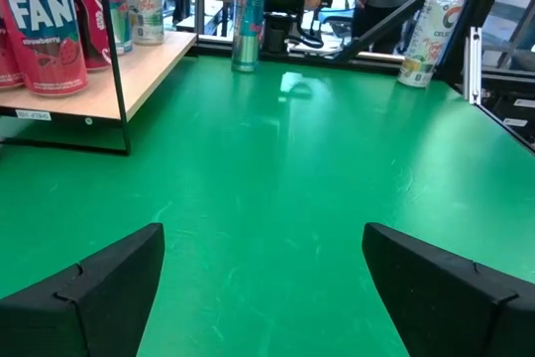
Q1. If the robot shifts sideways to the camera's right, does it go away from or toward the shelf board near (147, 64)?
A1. away from

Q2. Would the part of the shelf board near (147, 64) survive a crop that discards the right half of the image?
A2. yes

